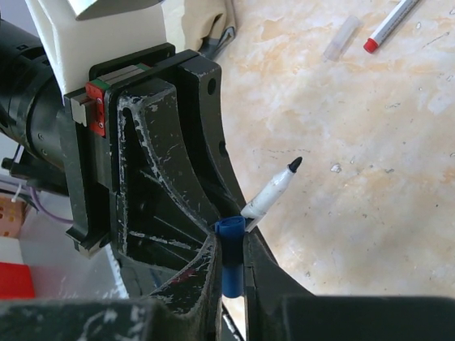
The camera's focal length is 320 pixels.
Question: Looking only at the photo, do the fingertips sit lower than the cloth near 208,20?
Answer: Yes.

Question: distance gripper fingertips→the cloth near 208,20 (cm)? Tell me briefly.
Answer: 33.9 cm.

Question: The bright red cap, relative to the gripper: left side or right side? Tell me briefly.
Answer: right

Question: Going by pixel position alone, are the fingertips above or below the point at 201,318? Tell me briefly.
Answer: The fingertips appear above the point at 201,318 in the image.

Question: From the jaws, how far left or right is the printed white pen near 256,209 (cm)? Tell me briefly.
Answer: Around 0.9 cm right.

